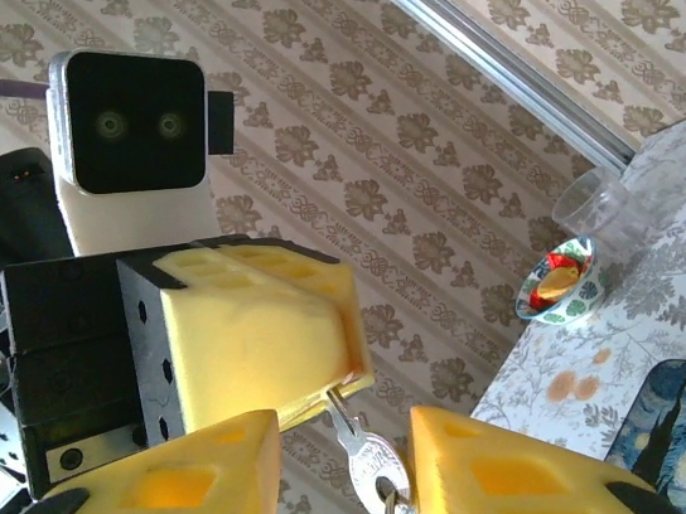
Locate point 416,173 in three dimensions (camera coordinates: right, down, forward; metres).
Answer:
(0.117, -0.134, 0.783)

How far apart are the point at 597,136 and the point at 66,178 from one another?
0.841 m

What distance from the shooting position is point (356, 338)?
10.1cm

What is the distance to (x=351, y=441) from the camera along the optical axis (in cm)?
10.1

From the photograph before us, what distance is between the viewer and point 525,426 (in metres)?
0.546

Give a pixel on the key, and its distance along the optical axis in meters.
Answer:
(360, 447), 0.099 meters

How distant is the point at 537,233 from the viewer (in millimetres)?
803

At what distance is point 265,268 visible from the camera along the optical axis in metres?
0.124

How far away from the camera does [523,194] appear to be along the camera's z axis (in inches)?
31.75

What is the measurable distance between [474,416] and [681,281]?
30.1cm

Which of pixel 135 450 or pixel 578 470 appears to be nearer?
pixel 578 470

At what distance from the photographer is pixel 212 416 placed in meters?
0.101

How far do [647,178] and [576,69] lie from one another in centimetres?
20.2

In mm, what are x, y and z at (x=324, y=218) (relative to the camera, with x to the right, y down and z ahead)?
(-28, -59, 754)

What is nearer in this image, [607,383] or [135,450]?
[135,450]

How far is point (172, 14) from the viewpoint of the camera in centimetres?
75.2

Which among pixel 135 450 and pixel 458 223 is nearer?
pixel 135 450

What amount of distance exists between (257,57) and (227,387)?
75.5cm
